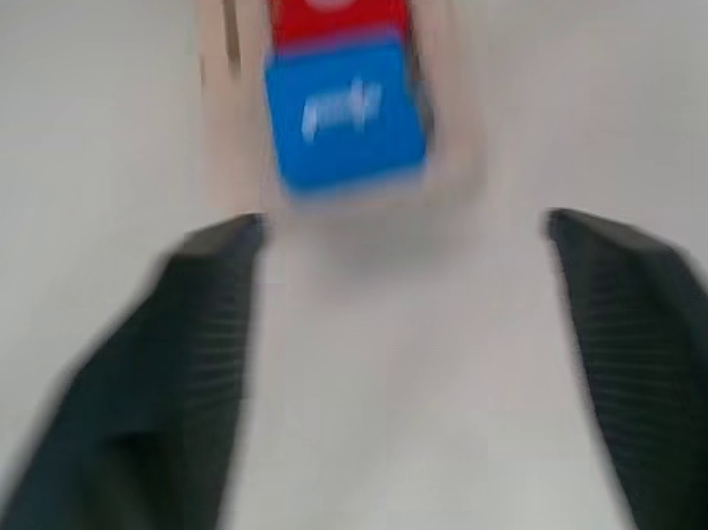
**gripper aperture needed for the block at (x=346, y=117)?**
Something like 2.9 cm.

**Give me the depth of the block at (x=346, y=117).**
Close to 12.1 cm.

